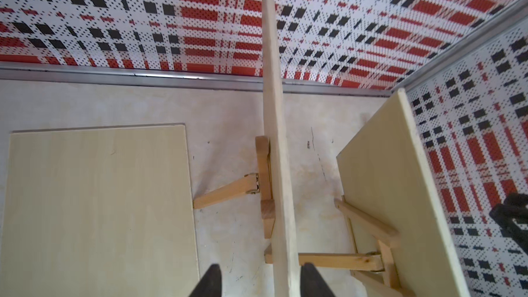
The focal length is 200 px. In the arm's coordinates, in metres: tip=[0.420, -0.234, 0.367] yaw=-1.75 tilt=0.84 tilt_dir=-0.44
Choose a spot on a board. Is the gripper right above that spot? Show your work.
Board: pixel (100, 264)
Spot straight below the gripper: (215, 245)
Offset right in the picture ≈ -0.198 m
Offset up in the picture ≈ -0.026 m
Picture right, in the arm's axes = (cos(yaw), sin(yaw)) = (cos(-1.75), sin(-1.75)) = (-0.178, -0.984)
Picture up, in the arm's axes = (-sin(yaw), cos(yaw)) = (0.984, -0.178)
Move = offset right × picture right + offset up × picture up = -0.198 × (-0.178, -0.984) + (-0.026) × (0.984, -0.178) = (0.010, 0.199) m
Goal = tip + move = (0.420, -0.234) + (0.010, 0.199) = (0.430, -0.035) m
Length of the move = √(0.010² + 0.199²) = 0.199 m
Lined up (within 0.02 m)? 0.199 ≥ 0.02, so no
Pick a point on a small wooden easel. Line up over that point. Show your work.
Small wooden easel: pixel (254, 183)
Spot straight below the gripper: (215, 245)
Offset right in the picture ≈ 0.028 m
Offset up in the picture ≈ 0.074 m
Picture right, in the arm's axes = (cos(yaw), sin(yaw)) = (cos(-1.75), sin(-1.75)) = (-0.178, -0.984)
Picture up, in the arm's axes = (-sin(yaw), cos(yaw)) = (0.984, -0.178)
Move = offset right × picture right + offset up × picture up = 0.028 × (-0.178, -0.984) + 0.074 × (0.984, -0.178) = (0.068, -0.041) m
Goal = tip + move = (0.420, -0.234) + (0.068, -0.041) = (0.488, -0.275) m
Length of the move = √(0.068² + (-0.041)²) = 0.079 m
Lined up to begin with (within 0.02 m)? 0.079 ≥ 0.02, so no
